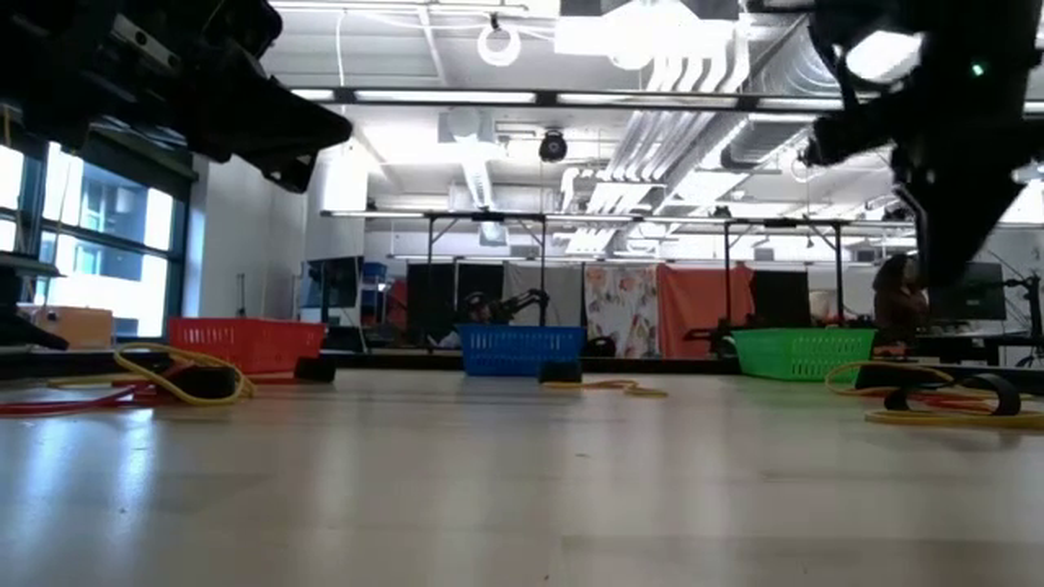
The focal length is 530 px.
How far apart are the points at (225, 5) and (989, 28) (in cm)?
45.4
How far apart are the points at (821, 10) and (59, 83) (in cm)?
46.8
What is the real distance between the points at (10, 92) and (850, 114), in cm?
54.5
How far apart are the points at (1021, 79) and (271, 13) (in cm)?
46.8
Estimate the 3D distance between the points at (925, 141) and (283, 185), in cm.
40.3
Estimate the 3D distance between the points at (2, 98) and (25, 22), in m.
0.05
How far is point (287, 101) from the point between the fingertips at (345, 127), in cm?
3.5
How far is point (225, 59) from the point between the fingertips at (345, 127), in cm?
7.2
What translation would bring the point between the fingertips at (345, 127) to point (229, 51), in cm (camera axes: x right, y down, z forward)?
-6.0, -3.8, -1.6
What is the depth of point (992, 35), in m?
0.31
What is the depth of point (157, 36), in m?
0.31
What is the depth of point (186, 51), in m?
0.30
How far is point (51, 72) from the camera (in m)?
0.33
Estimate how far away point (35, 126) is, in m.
0.34
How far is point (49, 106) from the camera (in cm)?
34.2
